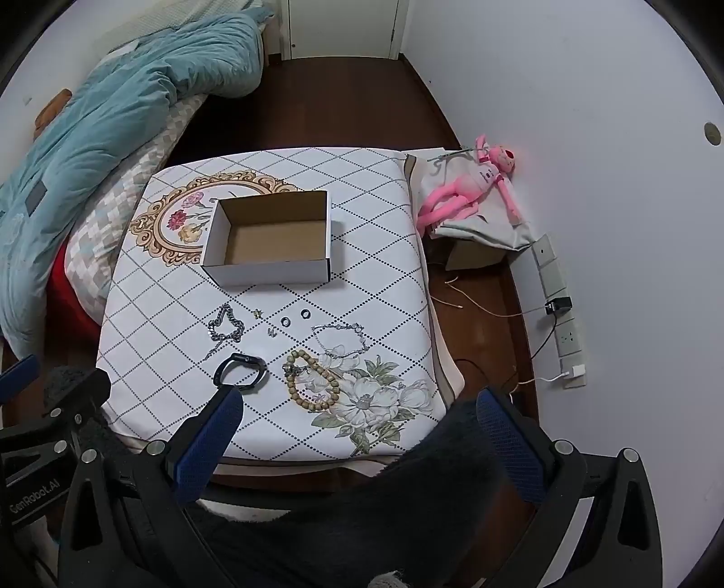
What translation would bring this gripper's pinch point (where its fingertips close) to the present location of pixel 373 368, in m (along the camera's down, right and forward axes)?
(0.045, 0.017, 0.240)

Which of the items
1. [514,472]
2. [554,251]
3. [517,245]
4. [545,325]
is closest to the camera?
[514,472]

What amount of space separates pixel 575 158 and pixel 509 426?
29.01 inches

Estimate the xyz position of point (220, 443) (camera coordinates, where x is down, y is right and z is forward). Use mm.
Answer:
(49, -50, 83)

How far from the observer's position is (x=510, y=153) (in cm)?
67.4

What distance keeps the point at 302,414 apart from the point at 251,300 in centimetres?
17.8

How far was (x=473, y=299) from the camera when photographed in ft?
2.920

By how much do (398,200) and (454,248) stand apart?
35.4cm

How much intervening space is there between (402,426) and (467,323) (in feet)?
1.969

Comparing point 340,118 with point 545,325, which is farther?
point 340,118

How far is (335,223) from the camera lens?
0.441 metres

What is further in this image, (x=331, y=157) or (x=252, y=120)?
(x=252, y=120)

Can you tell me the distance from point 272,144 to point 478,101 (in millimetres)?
921

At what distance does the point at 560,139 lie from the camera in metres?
0.488

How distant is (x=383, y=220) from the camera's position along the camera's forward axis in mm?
449

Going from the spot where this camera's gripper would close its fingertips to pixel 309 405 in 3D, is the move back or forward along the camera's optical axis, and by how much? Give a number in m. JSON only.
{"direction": "forward", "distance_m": 0.211}

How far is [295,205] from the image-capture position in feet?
1.309

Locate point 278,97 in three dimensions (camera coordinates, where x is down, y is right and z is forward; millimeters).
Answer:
(-1240, -478, 1250)

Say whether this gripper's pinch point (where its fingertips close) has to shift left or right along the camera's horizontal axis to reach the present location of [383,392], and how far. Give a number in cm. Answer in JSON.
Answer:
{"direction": "right", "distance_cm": 3.1}

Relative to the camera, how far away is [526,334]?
30.87 inches

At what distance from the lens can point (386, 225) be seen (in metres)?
0.447

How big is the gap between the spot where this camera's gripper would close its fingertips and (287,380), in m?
0.248

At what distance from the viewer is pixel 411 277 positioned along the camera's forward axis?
0.417 meters

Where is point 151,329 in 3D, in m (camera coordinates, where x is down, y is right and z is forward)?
(0.036, -0.332, 0.356)

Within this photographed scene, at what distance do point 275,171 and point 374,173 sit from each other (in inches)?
7.48

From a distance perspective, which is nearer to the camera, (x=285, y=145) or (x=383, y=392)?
(x=383, y=392)

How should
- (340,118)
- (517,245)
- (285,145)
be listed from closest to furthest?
(517,245) < (285,145) < (340,118)
